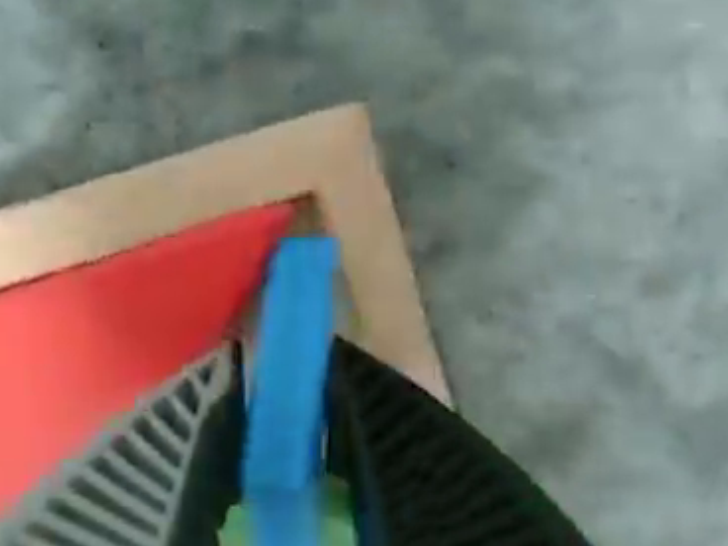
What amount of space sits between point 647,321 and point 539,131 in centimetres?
3.2

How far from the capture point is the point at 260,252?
0.12 meters

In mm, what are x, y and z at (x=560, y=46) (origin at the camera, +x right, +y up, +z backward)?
(26, 30, -119)

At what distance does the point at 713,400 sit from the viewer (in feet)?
0.43

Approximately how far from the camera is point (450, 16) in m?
0.12

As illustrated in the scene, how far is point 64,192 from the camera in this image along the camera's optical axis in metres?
0.12

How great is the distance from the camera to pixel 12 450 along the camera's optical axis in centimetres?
12.7

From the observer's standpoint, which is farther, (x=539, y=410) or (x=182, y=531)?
(x=539, y=410)

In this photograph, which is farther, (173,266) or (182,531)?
(173,266)

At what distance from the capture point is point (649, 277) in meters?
0.13

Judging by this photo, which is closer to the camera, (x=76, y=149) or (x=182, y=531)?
(x=182, y=531)

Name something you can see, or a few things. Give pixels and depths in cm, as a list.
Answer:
- flat red triangle (4, 386): 12.4 cm

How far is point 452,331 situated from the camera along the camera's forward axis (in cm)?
12.9

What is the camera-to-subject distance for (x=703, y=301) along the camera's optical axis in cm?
12.9

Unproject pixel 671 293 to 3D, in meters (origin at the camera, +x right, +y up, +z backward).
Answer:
(0.044, -0.003, -0.128)

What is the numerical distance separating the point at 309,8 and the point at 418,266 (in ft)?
0.12

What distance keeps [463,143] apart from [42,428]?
7.1cm

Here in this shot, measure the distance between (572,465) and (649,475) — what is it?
0.01 metres
